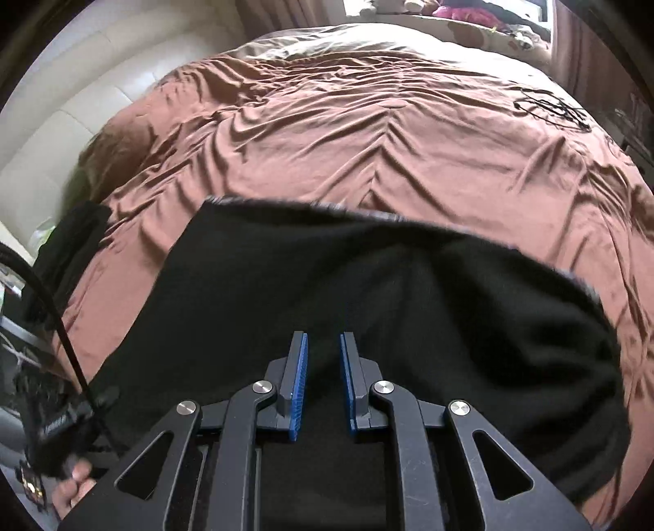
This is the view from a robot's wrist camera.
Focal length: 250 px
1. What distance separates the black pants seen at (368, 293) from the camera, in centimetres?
16.8 cm
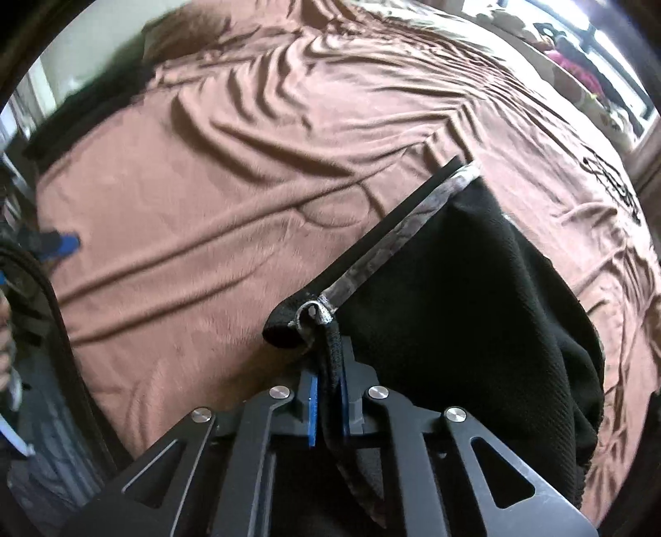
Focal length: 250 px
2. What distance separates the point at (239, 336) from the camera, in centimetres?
17.6 cm
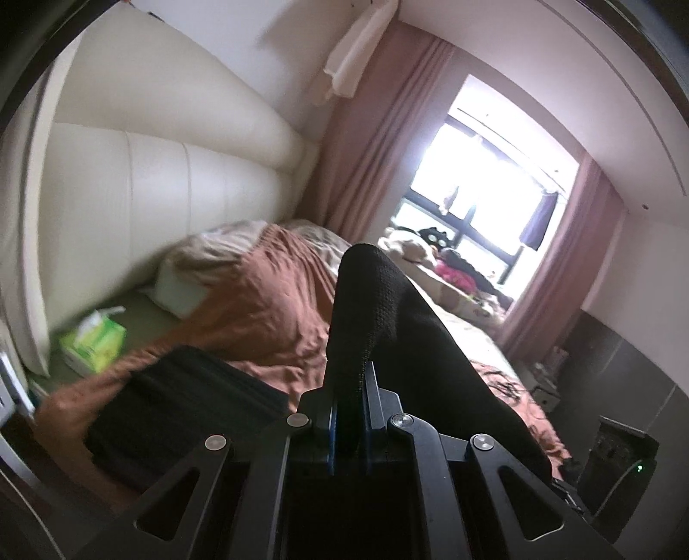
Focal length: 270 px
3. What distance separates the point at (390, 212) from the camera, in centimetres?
155.3 cm
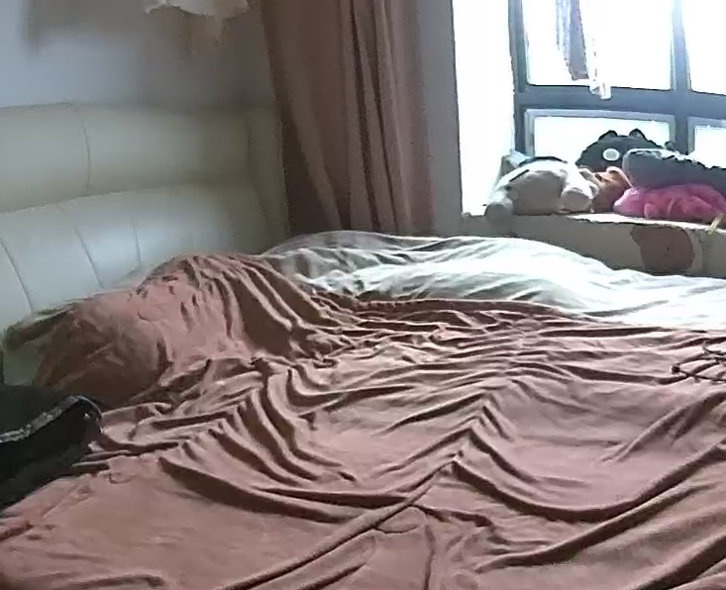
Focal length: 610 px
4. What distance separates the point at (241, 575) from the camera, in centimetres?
47.0 cm
